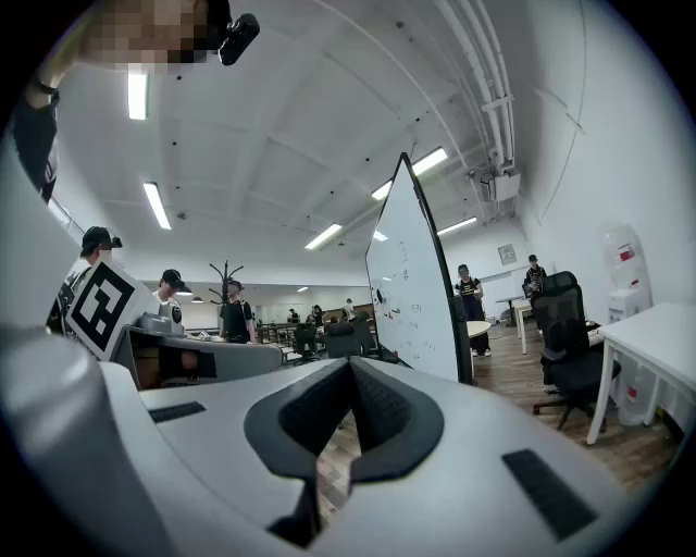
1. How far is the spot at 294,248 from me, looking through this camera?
189.8 inches or so.
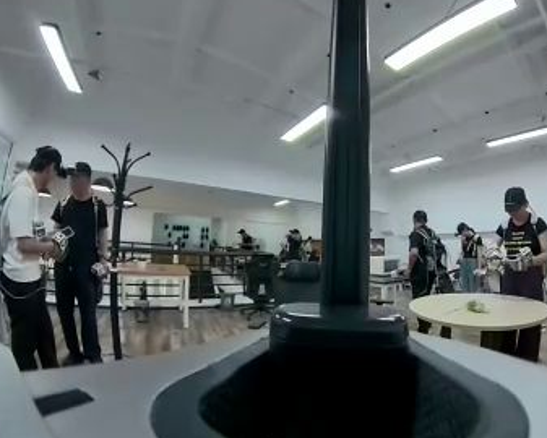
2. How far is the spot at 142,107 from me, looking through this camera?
163.2 inches or so.
